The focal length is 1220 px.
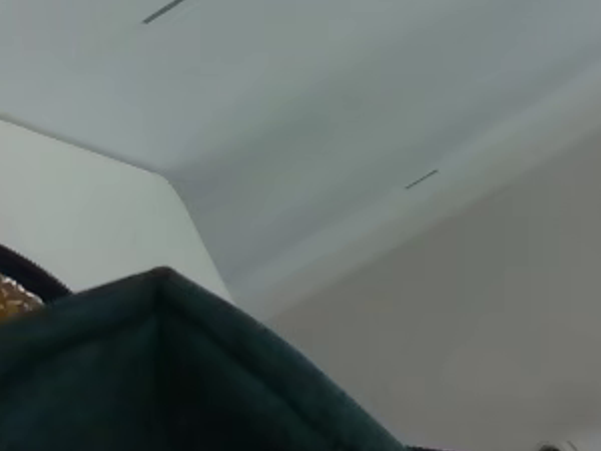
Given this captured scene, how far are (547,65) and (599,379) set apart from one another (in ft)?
1.660

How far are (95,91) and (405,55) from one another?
283 millimetres

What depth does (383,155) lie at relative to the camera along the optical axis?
1138mm

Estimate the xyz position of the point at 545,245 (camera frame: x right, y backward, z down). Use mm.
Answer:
(294, -1482, 23)

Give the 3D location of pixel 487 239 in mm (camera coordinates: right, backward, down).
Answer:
(227, -1495, 17)

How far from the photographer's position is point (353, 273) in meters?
1.527

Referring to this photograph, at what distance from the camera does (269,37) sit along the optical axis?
75.5 centimetres

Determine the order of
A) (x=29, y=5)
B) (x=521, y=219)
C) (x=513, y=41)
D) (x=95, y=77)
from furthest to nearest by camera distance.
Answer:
(x=521, y=219) > (x=513, y=41) > (x=95, y=77) > (x=29, y=5)

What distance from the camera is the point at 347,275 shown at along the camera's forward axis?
1.528 metres

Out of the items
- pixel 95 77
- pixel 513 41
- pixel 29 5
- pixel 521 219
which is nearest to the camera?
pixel 29 5

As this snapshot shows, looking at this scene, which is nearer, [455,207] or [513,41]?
[513,41]

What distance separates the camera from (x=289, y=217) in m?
1.187

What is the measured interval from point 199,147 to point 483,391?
715 millimetres

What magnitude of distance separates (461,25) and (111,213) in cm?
30.4

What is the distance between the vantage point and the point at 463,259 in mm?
1500

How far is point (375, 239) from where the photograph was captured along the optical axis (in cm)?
144.0

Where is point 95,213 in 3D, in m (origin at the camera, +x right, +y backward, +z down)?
(-0.127, -0.751, -0.007)

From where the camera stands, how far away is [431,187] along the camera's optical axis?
1.334 metres

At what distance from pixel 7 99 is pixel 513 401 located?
0.961 m

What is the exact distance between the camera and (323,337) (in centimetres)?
153.3

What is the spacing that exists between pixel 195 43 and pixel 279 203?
427 mm

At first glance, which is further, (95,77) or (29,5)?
(95,77)
